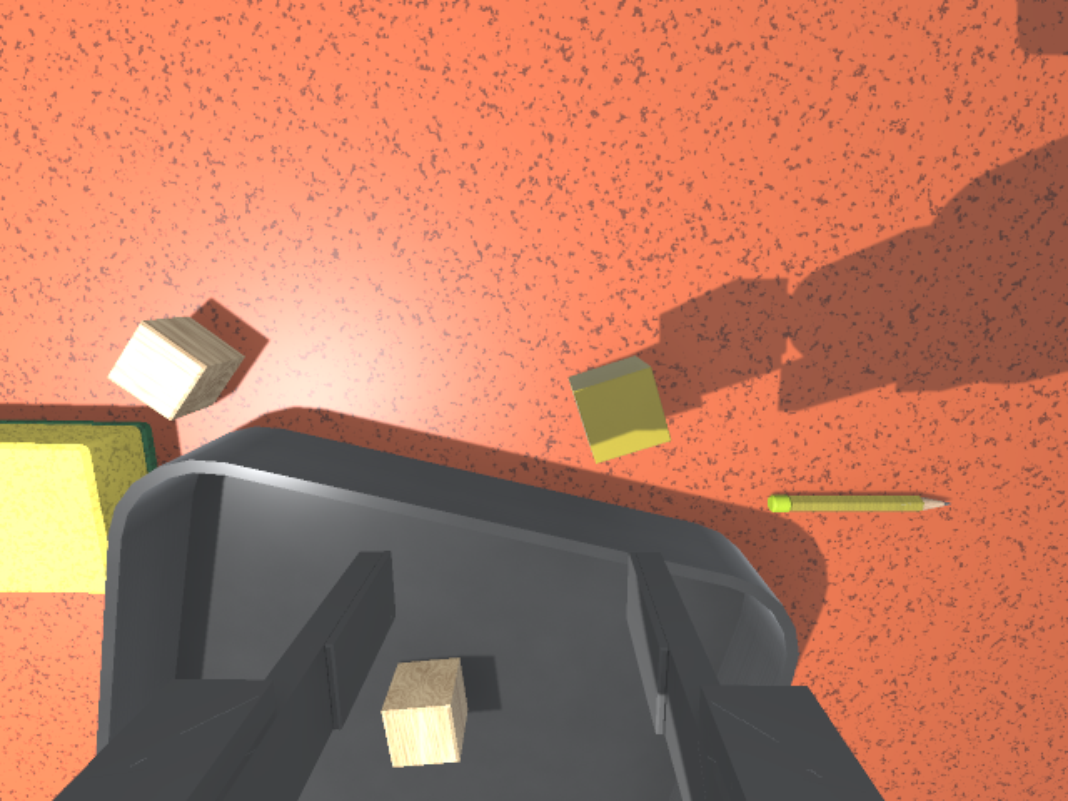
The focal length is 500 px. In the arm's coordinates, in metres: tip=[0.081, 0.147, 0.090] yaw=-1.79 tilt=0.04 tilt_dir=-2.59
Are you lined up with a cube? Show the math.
Cube: pixel (619, 408)
Where the gripper would land: (520, 443)
Offset right in the image ~ 0.043 m
Offset up in the image ~ 0.026 m
Image right, in the arm's axes = (cos(yaw), sin(yaw)) = (cos(-1.79), sin(-1.79)) = (-0.217, -0.976)
Image up, in the arm's axes = (-sin(yaw), cos(yaw)) = (0.976, -0.217)
Move = offset right * image right + offset up * image up = 0.043 * (-0.217, -0.976) + 0.026 * (0.976, -0.217) = (0.016, -0.048) m
Goal = tip + move = (0.081, 0.147) + (0.016, -0.048) = (0.097, 0.099) m
Length of the move = sqrt(0.016**2 + (-0.048)**2) = 0.051 m
Lined up (within 0.02 m)? 0.051 >= 0.02, so no
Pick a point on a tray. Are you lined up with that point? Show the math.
Tray: pixel (456, 594)
Where the gripper would land: (520, 443)
Offset right in the image ~ -0.035 m
Offset up in the image ~ -0.083 m
Image right, in the arm's axes = (cos(yaw), sin(yaw)) = (cos(-1.79), sin(-1.79)) = (-0.217, -0.976)
Image up, in the arm's axes = (-sin(yaw), cos(yaw)) = (0.976, -0.217)
Move = offset right * image right + offset up * image up = -0.035 * (-0.217, -0.976) + (-0.083) * (0.976, -0.217) = (-0.073, 0.052) m
Goal = tip + move = (0.081, 0.147) + (-0.073, 0.052) = (0.008, 0.199) m
Length of the move = sqrt((-0.073)**2 + 0.052**2) = 0.090 m
Lined up (within 0.02 m)? 0.090 >= 0.02, so no
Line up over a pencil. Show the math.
Pencil: pixel (851, 503)
Where the gripper would land: (520, 443)
Offset right in the image ~ 0.164 m
Offset up in the image ~ -0.030 m
Image right, in the arm's axes = (cos(yaw), sin(yaw)) = (cos(-1.79), sin(-1.79)) = (-0.217, -0.976)
Image up, in the arm's axes = (-sin(yaw), cos(yaw)) = (0.976, -0.217)
Move = offset right * image right + offset up * image up = 0.164 * (-0.217, -0.976) + (-0.030) * (0.976, -0.217) = (-0.065, -0.154) m
Goal = tip + move = (0.081, 0.147) + (-0.065, -0.154) = (0.016, -0.007) m
Length of the move = sqrt((-0.065)**2 + (-0.154)**2) = 0.167 m
Lined up to begin with (within 0.02 m)? 0.167 >= 0.02, so no
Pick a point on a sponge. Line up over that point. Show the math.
Sponge: pixel (64, 499)
Where the gripper would land: (520, 443)
Offset right in the image ~ -0.193 m
Offset up in the image ~ -0.011 m
Image right, in the arm's axes = (cos(yaw), sin(yaw)) = (cos(-1.79), sin(-1.79)) = (-0.217, -0.976)
Image up, in the arm's axes = (-sin(yaw), cos(yaw)) = (0.976, -0.217)
Move = offset right * image right + offset up * image up = -0.193 * (-0.217, -0.976) + (-0.011) * (0.976, -0.217) = (0.031, 0.191) m
Goal = tip + move = (0.081, 0.147) + (0.031, 0.191) = (0.112, 0.338) m
Length of the move = sqrt(0.031**2 + 0.191**2) = 0.193 m
Lined up to begin with (within 0.02 m)? 0.193 >= 0.02, so no
